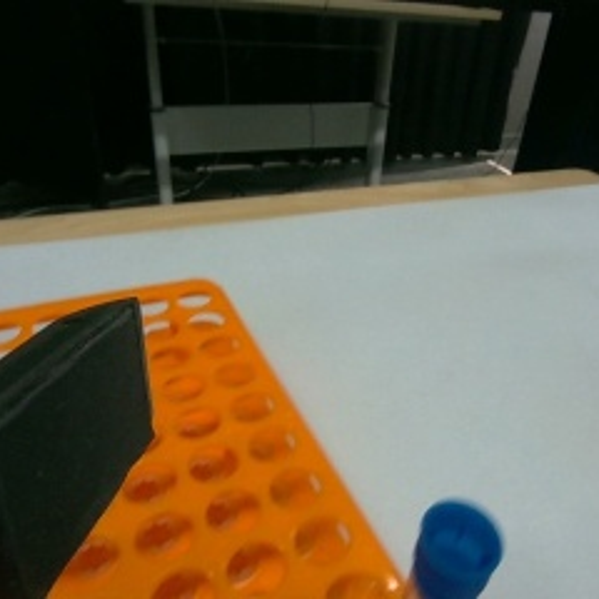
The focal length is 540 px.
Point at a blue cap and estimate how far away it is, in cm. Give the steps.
Pixel: (460, 542)
Endpoints: (415, 550), (500, 550)
Span in the image = 500 - 415 = 85 px
True span ≈ 1.6 cm
Distance from the camera = focal length · true span / span in the image = 540 · 1.6 / 85 = 10.2 cm
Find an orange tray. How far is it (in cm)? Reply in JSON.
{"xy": [233, 520], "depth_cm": 18.4}
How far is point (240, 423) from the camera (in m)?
0.217
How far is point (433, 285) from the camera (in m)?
0.421
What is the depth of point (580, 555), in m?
0.235
